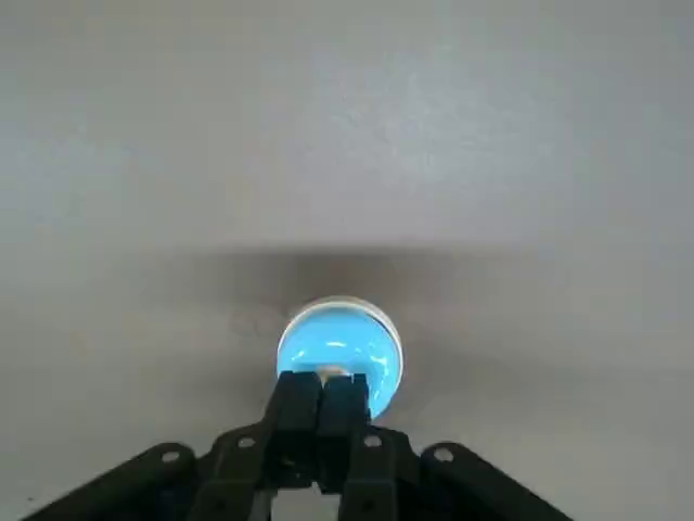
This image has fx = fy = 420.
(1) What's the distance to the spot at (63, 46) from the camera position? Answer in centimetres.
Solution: 20.4 cm
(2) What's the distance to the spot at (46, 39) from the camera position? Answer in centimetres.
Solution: 20.4 cm
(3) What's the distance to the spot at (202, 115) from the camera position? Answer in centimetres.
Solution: 20.5 cm
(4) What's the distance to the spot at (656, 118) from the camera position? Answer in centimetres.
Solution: 19.3 cm
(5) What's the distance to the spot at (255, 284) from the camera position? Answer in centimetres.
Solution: 21.5 cm
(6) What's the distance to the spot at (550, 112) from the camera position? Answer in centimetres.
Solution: 19.5 cm
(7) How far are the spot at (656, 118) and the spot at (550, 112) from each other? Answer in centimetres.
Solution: 4.9 cm
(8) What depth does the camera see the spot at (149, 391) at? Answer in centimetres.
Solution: 22.7 cm
